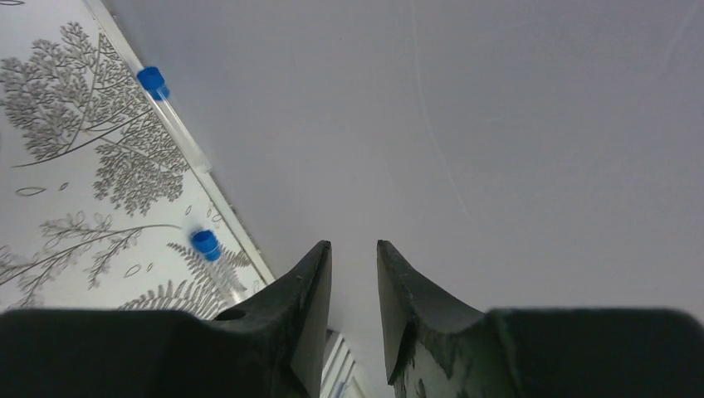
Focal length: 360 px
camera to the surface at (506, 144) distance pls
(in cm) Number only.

15.6

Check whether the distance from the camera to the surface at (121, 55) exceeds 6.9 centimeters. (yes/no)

yes

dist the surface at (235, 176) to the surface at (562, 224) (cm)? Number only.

18.9

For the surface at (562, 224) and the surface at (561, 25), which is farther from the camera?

surface at (562, 224)

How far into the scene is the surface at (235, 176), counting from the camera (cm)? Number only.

23.0

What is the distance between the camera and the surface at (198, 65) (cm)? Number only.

17.8

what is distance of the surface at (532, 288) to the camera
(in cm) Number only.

22.1

